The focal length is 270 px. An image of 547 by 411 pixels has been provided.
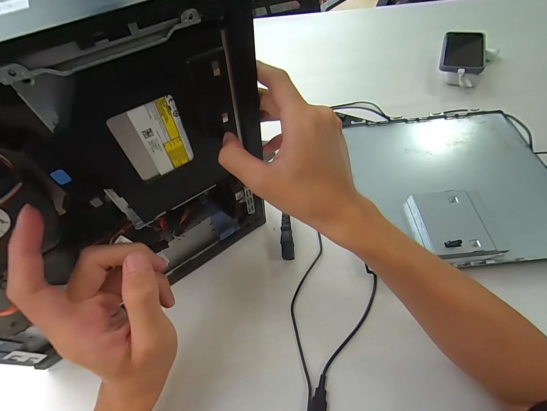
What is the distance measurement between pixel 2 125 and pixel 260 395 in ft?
1.076

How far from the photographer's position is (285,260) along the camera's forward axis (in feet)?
1.206

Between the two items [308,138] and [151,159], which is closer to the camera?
[308,138]

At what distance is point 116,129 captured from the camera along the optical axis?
18.0 centimetres

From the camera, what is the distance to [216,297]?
1.106 ft

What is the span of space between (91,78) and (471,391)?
40.7 centimetres

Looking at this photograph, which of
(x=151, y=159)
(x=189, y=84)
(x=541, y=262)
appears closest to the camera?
(x=189, y=84)

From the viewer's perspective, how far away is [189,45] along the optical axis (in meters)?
0.171

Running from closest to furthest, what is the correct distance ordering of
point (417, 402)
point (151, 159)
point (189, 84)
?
1. point (189, 84)
2. point (151, 159)
3. point (417, 402)

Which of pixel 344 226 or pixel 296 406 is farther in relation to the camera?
pixel 296 406

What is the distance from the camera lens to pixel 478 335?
21.7 centimetres

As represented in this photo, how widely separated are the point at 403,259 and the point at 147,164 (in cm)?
21.9

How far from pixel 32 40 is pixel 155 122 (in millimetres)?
74

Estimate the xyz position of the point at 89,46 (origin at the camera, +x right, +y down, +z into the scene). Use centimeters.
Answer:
(-9.9, -8.6, 14.3)

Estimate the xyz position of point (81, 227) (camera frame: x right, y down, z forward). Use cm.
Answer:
(-21.4, 2.4, 29.6)

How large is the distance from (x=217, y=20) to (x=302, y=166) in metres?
0.110

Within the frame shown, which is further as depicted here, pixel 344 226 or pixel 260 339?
pixel 260 339

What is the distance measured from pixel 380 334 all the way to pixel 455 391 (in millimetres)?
81

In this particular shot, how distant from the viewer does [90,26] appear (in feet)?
0.455

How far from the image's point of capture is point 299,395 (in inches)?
11.03

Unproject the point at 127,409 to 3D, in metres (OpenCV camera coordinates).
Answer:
(-0.114, 0.160, 0.208)

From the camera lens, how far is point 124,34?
0.149 m

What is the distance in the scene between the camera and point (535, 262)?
0.340 meters
